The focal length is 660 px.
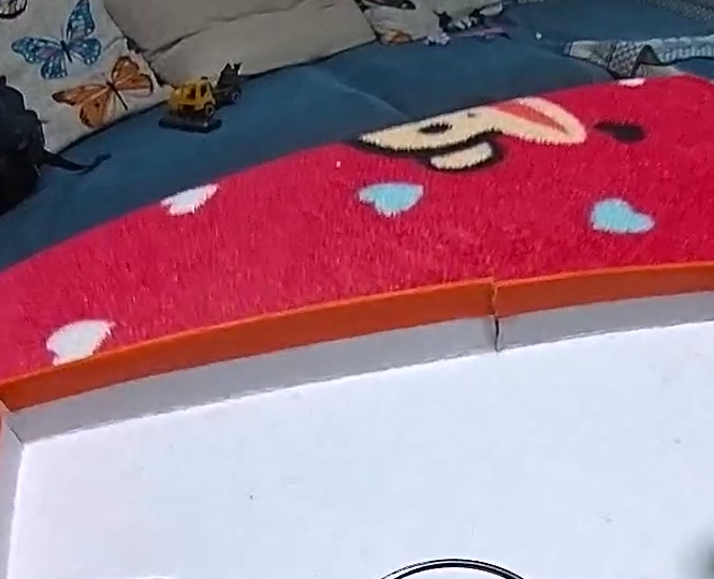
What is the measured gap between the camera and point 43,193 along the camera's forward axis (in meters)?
1.163

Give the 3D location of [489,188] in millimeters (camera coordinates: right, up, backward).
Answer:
(65, 53, -332)

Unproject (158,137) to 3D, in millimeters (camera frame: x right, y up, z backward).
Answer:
(-400, 320, -1273)

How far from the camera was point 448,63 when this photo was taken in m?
1.449

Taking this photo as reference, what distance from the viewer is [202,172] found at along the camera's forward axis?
1120 mm

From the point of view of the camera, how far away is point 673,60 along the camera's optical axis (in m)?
1.406

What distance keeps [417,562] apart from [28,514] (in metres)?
0.135

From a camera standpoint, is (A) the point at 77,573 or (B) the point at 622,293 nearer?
(A) the point at 77,573

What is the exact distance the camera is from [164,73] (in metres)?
1.494

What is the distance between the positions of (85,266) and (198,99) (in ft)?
3.558

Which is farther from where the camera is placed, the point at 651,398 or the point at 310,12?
the point at 310,12

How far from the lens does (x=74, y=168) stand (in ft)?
3.971

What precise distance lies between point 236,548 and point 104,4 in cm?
156.7

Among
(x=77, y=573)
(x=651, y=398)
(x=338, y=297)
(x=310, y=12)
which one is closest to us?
(x=77, y=573)

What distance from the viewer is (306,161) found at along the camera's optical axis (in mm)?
371

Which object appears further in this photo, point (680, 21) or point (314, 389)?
point (680, 21)

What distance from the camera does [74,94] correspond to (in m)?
1.343

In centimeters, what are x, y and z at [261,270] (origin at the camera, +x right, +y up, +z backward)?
(-4.2, 0.9, -29.2)

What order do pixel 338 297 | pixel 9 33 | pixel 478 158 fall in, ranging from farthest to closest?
1. pixel 9 33
2. pixel 478 158
3. pixel 338 297

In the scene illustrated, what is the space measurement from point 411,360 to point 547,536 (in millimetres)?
81

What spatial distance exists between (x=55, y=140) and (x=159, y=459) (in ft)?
4.236

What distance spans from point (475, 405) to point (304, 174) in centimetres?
18.9

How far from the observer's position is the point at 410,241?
29.7 centimetres
